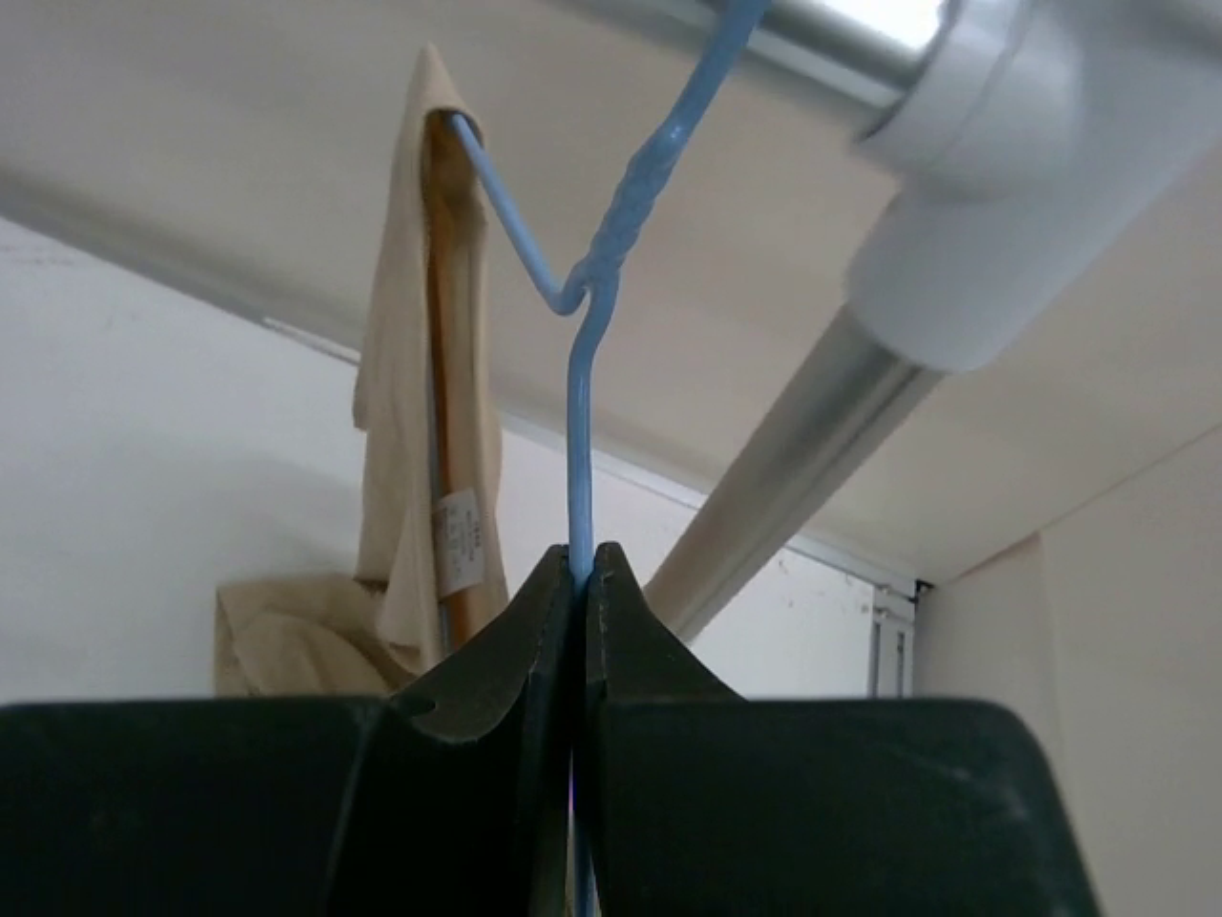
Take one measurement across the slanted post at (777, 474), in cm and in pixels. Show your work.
Actual size ≈ 1.9 cm
Edge pixels: (746, 446), (817, 511)
Size in pixels = √((817 - 746)² + (511 - 446)²) = 96 px
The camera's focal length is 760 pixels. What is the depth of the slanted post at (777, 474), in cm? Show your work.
Depth = focal length × actual size / size in pixels = 760 × 1.9 / 96 = 15.0 cm
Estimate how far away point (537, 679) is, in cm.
8.2
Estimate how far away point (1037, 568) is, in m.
0.711
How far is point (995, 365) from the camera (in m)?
0.588
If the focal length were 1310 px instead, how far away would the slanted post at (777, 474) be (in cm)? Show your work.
Depth = focal length × actual size / size in pixels = 1310 × 1.9 / 96 = 25.9 cm
